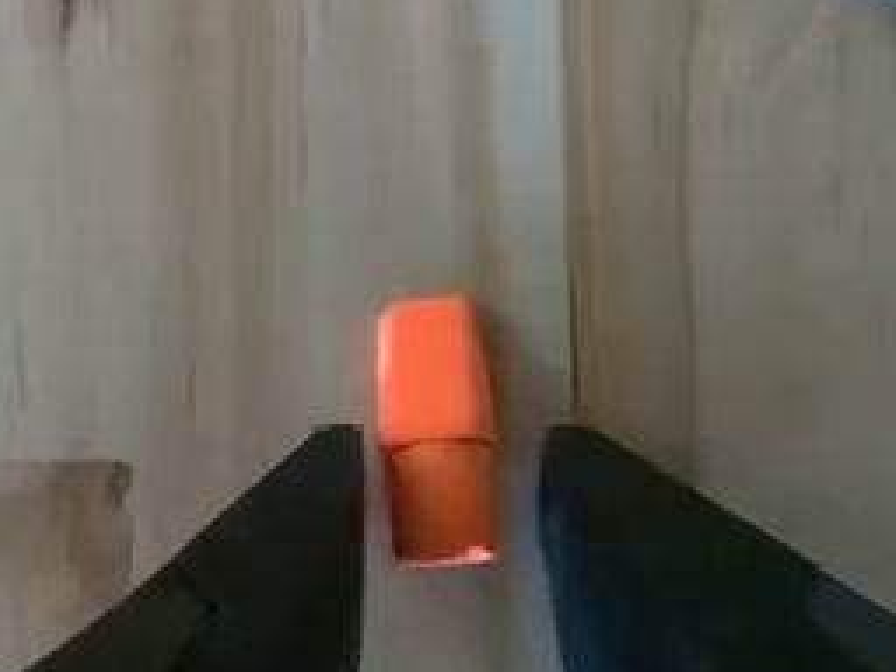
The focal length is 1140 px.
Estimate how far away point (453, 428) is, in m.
0.099
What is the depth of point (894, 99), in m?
0.105
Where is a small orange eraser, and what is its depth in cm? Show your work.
Pixel: (439, 404)
Edges: (427, 300), (444, 565)
Size in the image = sqrt((444 - 427)^2 + (565 - 300)^2) = 266 px
Real size ≈ 2.4 cm
Distance from the camera = focal length * real size / size in the image = 1140 * 2.4 / 266 = 10.3 cm
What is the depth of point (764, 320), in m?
0.106
